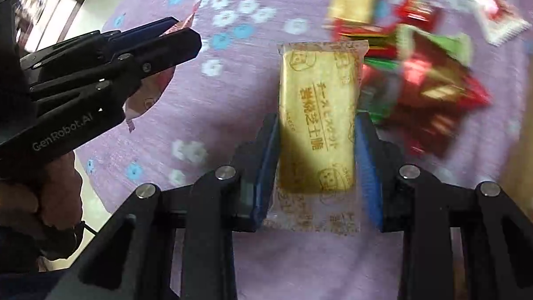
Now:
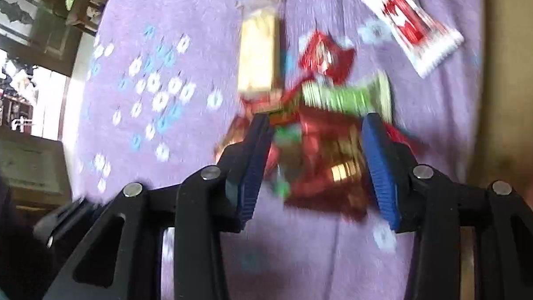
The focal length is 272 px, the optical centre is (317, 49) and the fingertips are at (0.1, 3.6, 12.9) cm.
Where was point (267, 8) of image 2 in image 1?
out of view
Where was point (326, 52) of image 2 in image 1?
[422, 6]
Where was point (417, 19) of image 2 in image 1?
[497, 3]
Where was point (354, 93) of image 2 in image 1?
[446, 40]
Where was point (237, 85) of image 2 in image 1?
[327, 16]
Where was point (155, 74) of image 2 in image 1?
out of view
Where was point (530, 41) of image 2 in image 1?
out of view
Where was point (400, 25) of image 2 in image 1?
[482, 4]
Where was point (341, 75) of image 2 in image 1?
[431, 27]
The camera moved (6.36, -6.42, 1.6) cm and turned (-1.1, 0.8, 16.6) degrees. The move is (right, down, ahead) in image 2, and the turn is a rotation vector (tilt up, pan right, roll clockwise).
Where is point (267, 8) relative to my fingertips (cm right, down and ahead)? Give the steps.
Same point in image 1: out of view, so can't triangulate
Depth by eye ≈ 23.1 cm
Right of the camera = (x - centre x) · depth / focal length = (267 - 317) · 23.1 / 272 = -4.2 cm
Down from the camera = (y - centre y) · depth / focal length = (8 - 49) · 23.1 / 272 = -3.5 cm
Offset = (right, down, depth) - fingertips = (-4.2, -3.5, 23.1) - (0.1, 3.6, 12.9) = (-4.3, -7.1, 10.2) cm
Between the fingers? no
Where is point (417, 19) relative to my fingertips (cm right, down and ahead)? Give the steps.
Same point in image 1: (497, 3)
Lens distortion: too large to triangulate
Depth by eye ≈ 17.5 cm
Right of the camera ≈ 6.8 cm
Down from the camera ≈ -2.0 cm
Offset = (right, down, depth) - fingertips = (6.8, -2.0, 17.5) - (0.1, 3.6, 12.9) = (6.7, -5.6, 4.6) cm
Between the fingers? no
